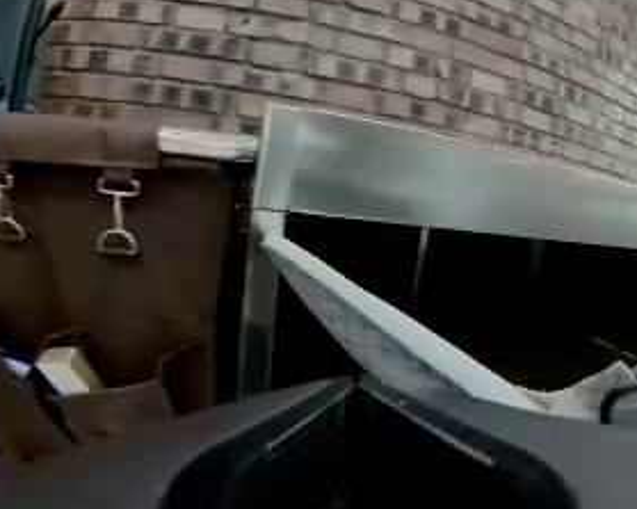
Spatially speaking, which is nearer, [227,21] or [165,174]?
[165,174]

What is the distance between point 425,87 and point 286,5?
38.8 cm

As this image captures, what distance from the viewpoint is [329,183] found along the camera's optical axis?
0.261m

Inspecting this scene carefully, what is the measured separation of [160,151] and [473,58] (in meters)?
0.857

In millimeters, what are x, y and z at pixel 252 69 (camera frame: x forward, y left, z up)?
(689, 152, 403)

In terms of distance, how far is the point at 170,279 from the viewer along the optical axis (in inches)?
10.84

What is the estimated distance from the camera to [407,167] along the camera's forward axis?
270 millimetres

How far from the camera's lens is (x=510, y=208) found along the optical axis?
0.295m

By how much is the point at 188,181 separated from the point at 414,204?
184mm

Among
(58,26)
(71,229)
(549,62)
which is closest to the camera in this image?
(71,229)

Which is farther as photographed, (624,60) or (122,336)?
(624,60)

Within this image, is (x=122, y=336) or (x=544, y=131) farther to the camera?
(x=544, y=131)

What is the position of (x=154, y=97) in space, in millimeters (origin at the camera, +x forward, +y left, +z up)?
(670, 363, 334)

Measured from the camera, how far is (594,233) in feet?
1.064

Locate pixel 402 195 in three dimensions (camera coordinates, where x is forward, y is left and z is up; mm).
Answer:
(274, -69, 49)

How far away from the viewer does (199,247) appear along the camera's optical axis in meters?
0.274

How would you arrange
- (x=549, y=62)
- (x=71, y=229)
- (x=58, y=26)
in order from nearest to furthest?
(x=71, y=229), (x=58, y=26), (x=549, y=62)

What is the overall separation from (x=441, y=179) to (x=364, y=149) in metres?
0.074

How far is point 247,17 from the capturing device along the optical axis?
0.659 metres

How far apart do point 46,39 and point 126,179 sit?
28.41 inches

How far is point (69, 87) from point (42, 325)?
64.8 centimetres

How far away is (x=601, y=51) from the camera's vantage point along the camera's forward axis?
81.0cm

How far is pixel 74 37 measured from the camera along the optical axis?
0.607 m
